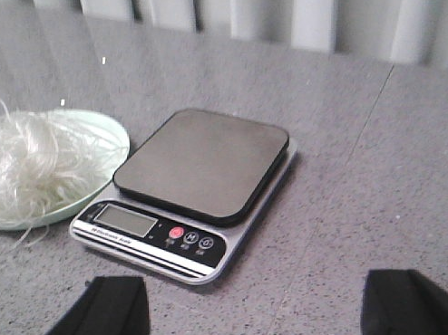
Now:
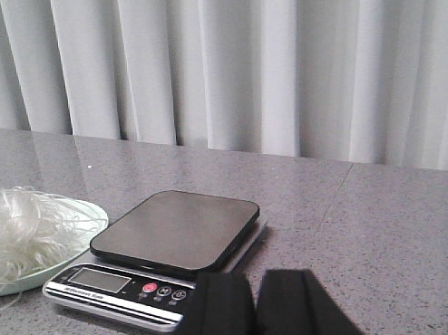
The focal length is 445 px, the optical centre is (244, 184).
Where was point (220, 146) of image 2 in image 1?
[245, 35]
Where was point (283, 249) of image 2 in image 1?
[312, 182]
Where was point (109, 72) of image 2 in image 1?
out of view
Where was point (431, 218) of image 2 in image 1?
out of view
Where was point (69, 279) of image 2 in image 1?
[95, 218]
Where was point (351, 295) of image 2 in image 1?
[381, 243]
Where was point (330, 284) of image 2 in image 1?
[360, 229]
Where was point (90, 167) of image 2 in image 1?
[104, 60]
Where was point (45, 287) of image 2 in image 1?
[72, 226]
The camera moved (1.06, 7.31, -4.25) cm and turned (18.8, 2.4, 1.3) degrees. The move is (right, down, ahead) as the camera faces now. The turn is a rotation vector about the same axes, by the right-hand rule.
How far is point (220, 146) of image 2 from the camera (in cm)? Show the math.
In image 1: (245, 35)
Lens distortion: small
With the camera's turn undone = (245, 35) rotated by (-18.8, -2.4, -1.3) degrees = (225, 186)
Shift in y = 186 - 146 = 40 px
Pixels from centre = 186 - 184 = 2 px
Depth = (focal length * move down - pixels from centre * move ahead) / shift = (445 * 7.31 - 2 * (-4.25)) / 40 = (3252.95 - (-8.5)) / 40 = 3261.45 / 40 = 81.5 cm
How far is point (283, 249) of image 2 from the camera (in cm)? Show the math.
In image 1: (312, 182)
Lens distortion: small
With the camera's turn undone = (312, 182) rotated by (-18.8, -2.4, -1.3) degrees = (298, 331)
Shift in y = 331 - 249 = 82 px
Pixels from centre = 331 - 184 = 147 px
Depth = (focal length * move down - pixels from centre * move ahead) / shift = (445 * 7.31 - 147 * (-4.25)) / 82 = (3252.95 - (-624.75)) / 82 = 3877.7 / 82 = 47.3 cm
